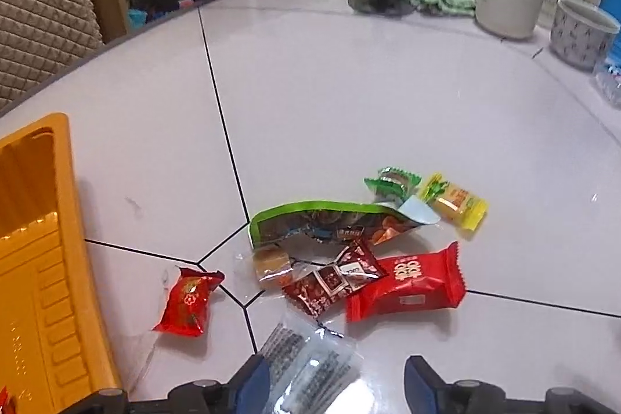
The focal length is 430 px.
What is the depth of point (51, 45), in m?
0.768
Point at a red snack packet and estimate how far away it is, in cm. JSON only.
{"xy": [418, 283], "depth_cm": 22.6}
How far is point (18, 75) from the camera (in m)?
0.742
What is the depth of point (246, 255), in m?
0.268
